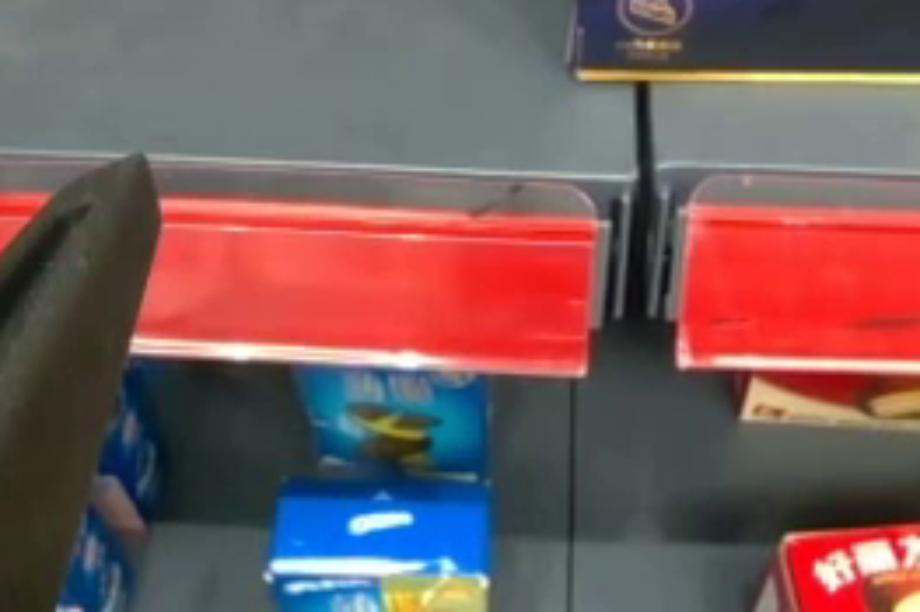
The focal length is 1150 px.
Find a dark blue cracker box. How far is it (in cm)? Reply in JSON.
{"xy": [376, 571], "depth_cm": 49.1}
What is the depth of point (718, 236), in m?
0.253
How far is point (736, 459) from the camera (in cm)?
65.1
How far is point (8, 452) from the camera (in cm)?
8.6
